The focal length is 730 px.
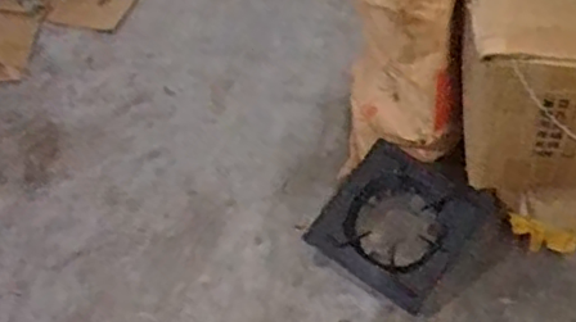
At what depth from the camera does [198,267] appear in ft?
5.158

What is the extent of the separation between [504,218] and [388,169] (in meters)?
0.260

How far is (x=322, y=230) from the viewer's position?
156.9cm

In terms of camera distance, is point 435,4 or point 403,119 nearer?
point 435,4

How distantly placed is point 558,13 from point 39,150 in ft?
4.192

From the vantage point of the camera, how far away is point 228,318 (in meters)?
1.512

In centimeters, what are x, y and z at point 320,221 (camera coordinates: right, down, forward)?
(7.1, 13.1, 158.9)

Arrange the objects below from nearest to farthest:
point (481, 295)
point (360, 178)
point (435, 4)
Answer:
point (435, 4), point (481, 295), point (360, 178)

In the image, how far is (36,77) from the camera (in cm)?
193.3

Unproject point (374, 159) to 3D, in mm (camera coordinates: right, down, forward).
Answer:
(187, -3, 1583)

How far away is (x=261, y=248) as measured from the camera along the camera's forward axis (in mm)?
1614

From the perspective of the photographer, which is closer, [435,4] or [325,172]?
[435,4]

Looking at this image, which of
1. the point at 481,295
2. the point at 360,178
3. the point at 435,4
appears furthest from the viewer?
the point at 360,178

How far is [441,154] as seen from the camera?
4.983ft

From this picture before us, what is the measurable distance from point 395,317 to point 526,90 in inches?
22.16

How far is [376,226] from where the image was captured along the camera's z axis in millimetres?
1549

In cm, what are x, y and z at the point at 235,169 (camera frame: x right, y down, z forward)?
(-12.6, 2.2, 177.4)

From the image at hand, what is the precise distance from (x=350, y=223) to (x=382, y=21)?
464 millimetres

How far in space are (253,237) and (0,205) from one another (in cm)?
61.4

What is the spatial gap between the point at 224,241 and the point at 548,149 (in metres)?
0.737

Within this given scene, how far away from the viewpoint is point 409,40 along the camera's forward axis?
128.2 centimetres

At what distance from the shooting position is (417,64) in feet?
4.418

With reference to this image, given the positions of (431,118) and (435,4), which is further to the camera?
(431,118)
